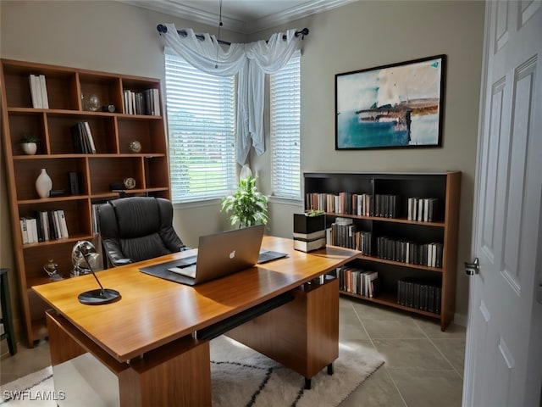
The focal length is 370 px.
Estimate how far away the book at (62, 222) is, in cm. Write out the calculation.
Opposite edges: (57, 210), (63, 238)
Physical span ≈ 24.0 cm
Span in pixels = √((63 − 57)² + (238 − 210)²) = 29 px
Depth = focal length × physical span / span in pixels = 370 × 24.0 / 29 = 306.2 cm
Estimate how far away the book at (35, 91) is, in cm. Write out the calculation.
Opposite edges: (33, 74), (37, 108)
Physical span ≈ 26.6 cm
Span in pixels = √((37 − 33)² + (108 − 74)²) = 34 px
Depth = focal length × physical span / span in pixels = 370 × 26.6 / 34 = 289.5 cm
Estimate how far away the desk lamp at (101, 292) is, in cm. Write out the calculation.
Opposite edges: (77, 243), (118, 301)
Physical span ≈ 33.5 cm
Span in pixels = √((118 − 77)² + (301 − 243)²) = 71 px
Depth = focal length × physical span / span in pixels = 370 × 33.5 / 71 = 174.6 cm
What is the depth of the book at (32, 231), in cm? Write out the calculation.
Opposite edges: (30, 218), (33, 243)
Physical span ≈ 19.4 cm
Span in pixels = √((33 − 30)² + (243 − 218)²) = 25 px
Depth = focal length × physical span / span in pixels = 370 × 19.4 / 25 = 287.1 cm
